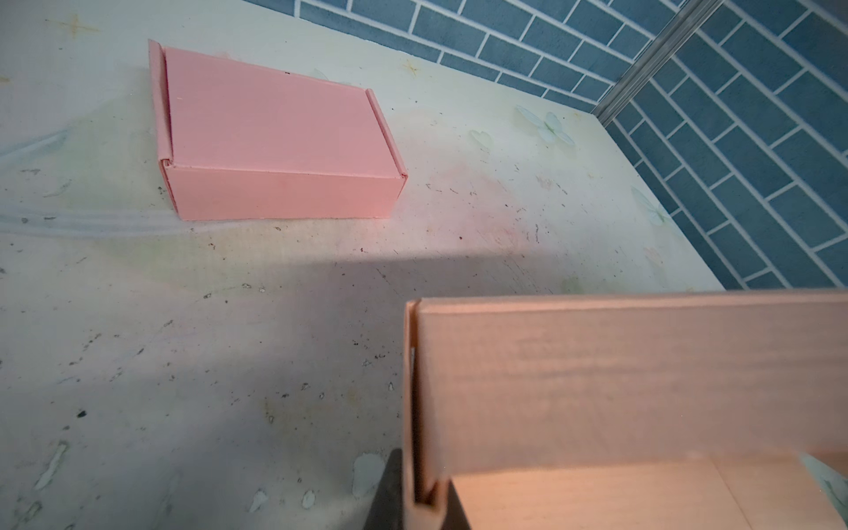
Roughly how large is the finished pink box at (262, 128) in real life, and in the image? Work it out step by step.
Real size ≈ 15.5 cm
Opposite edges: (157, 130), (388, 127)
Size in the image = √((388 - 157)² + (130 - 127)²) = 231 px
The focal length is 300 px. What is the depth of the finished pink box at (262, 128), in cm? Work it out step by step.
Distance = focal length · real size / size in the image = 300 · 15.5 / 231 = 20.1 cm
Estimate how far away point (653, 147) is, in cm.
61.5
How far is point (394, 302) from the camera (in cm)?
22.5
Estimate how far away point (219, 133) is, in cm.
18.2
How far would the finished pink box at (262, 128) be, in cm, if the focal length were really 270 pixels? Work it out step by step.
Distance = focal length · real size / size in the image = 270 · 15.5 / 231 = 18.1 cm
